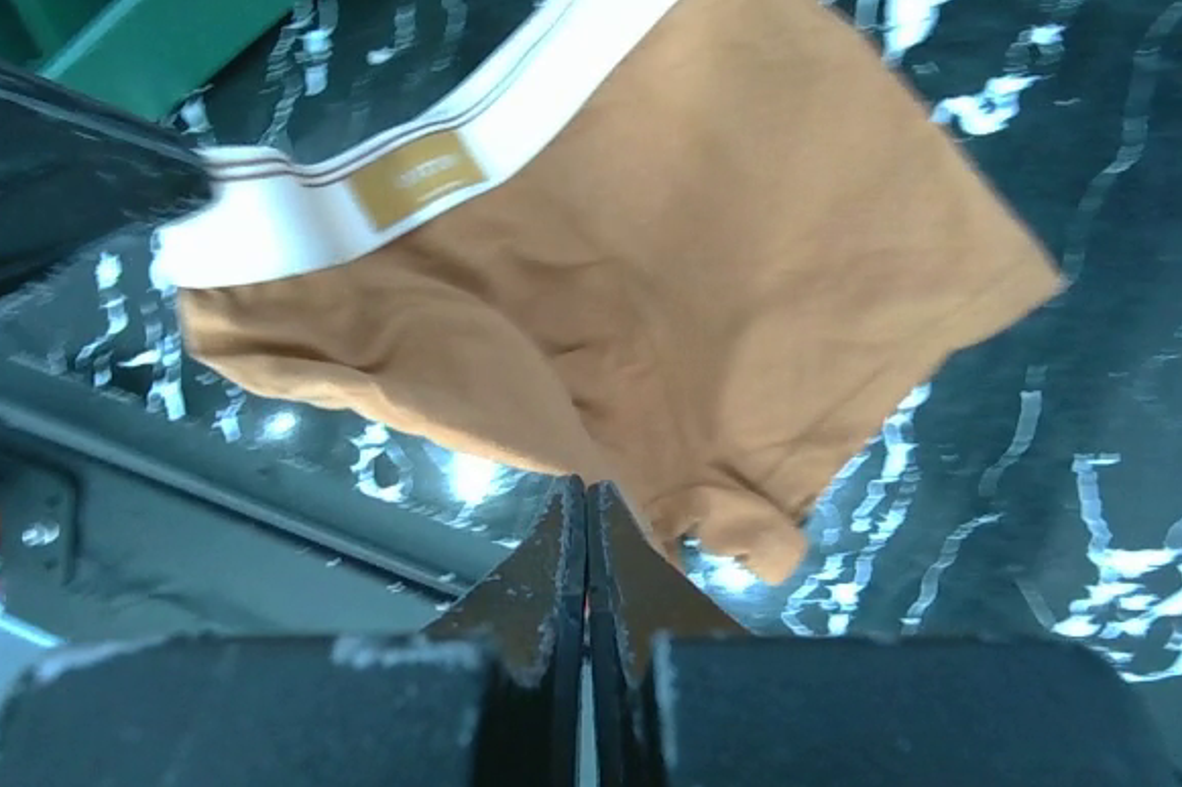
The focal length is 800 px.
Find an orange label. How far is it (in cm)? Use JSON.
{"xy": [432, 167], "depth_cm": 30.6}
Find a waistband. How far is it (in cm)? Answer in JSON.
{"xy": [283, 218], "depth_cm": 22.7}
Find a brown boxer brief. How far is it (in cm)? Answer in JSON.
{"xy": [694, 301], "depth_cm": 32.0}
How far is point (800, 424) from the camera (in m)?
0.322
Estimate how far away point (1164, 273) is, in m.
0.279
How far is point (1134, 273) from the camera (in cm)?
28.2
